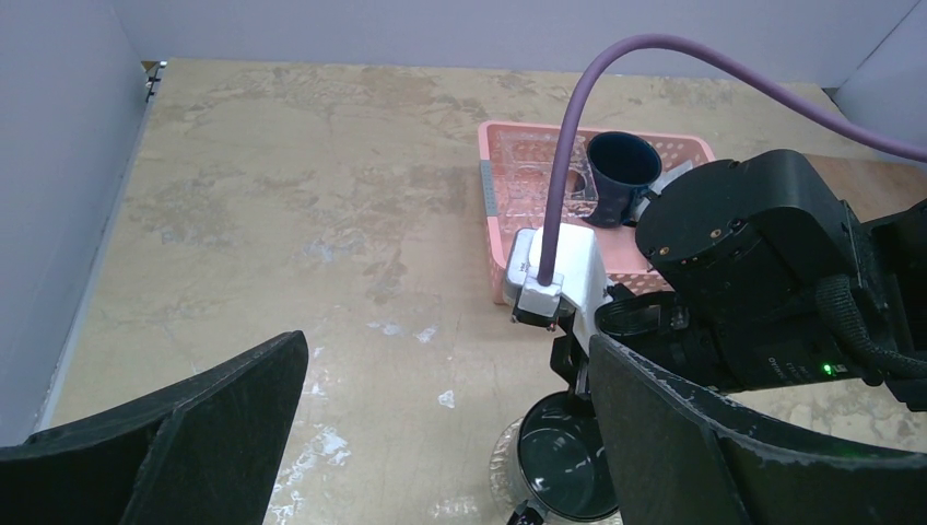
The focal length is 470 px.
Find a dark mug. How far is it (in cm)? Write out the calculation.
Position in the image: (625, 164)
Endpoints: (621, 224), (625, 133)
Size in the image = sqrt((625 - 621)^2 + (224 - 133)^2) = 91 px
Physical size ≈ 11.0 cm
Depth = focal length * physical size / size in the image = 470 * 11.0 / 91 = 56.8 cm
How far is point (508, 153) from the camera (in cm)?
58.9
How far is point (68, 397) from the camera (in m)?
0.406
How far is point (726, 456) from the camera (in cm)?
7.0
